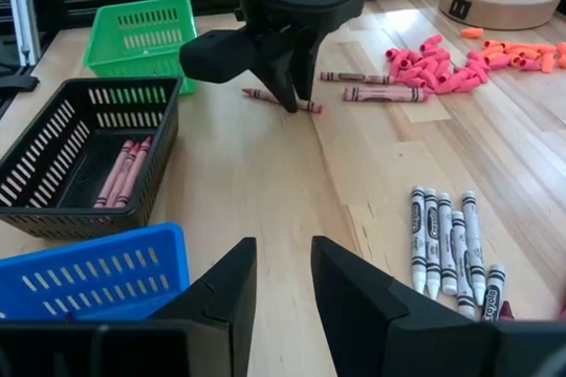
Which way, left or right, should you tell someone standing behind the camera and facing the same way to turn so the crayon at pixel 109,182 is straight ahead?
left
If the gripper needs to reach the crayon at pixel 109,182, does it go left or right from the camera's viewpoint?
left
